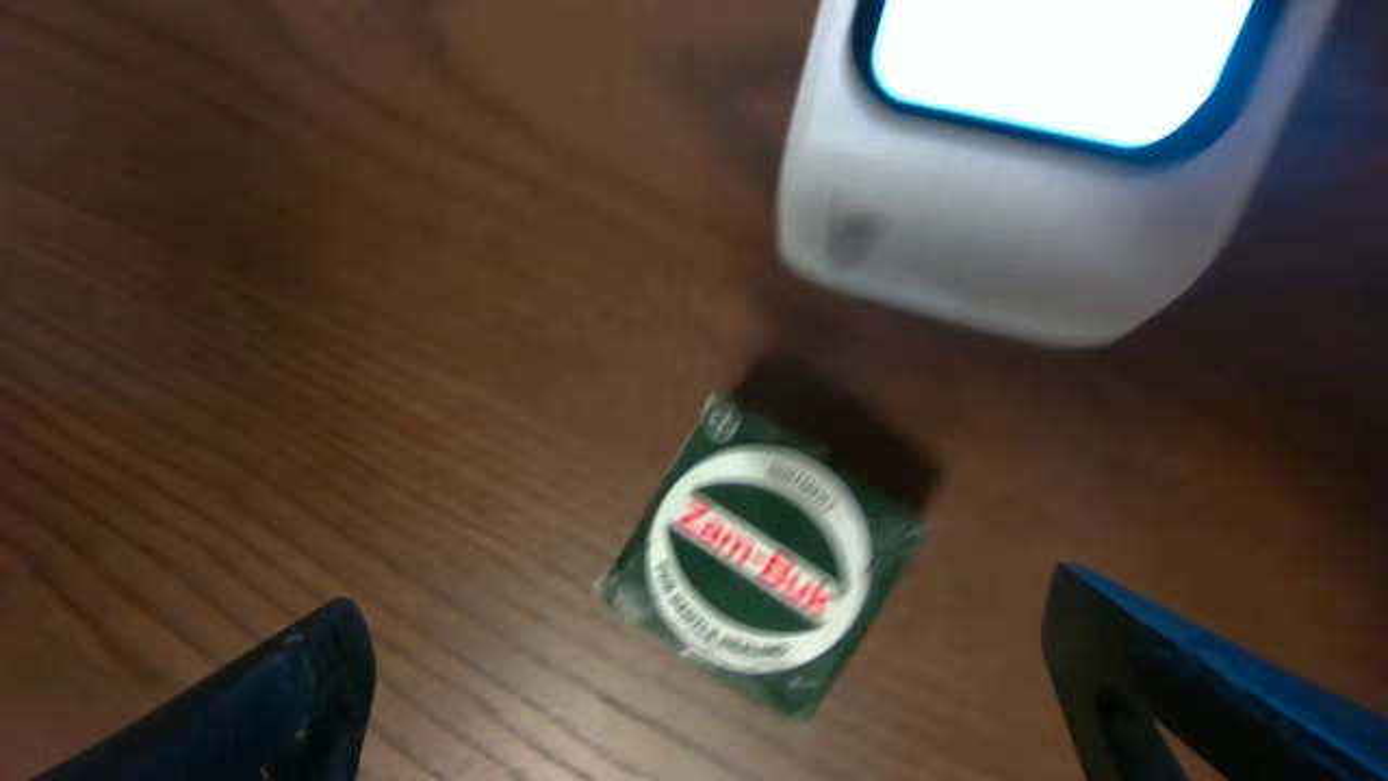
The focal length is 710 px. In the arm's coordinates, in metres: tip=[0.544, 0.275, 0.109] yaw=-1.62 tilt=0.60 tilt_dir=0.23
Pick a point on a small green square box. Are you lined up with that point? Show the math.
Small green square box: pixel (770, 552)
Going straight down, the gripper lands at: (749, 576)
Gap right in the picture ~ 0.005 m
Gap up in the picture ~ 0.006 m
Picture right, in the arm's axes = (cos(yaw), sin(yaw)) = (cos(-1.62), sin(-1.62)) = (-0.049, -0.999)
Picture up, in the arm's axes = (-sin(yaw), cos(yaw)) = (0.999, -0.049)
Move = gap right * picture right + gap up * picture up = 0.005 * (-0.049, -0.999) + 0.006 * (0.999, -0.049) = (0.006, -0.005) m
New position = tip + move = (0.544, 0.275) + (0.006, -0.005) = (0.550, 0.270) m
Length of the move = sqrt(0.006**2 + (-0.005)**2) = 0.008 m
Lined up (within 0.02 m)? 0.008 < 0.02, so yes
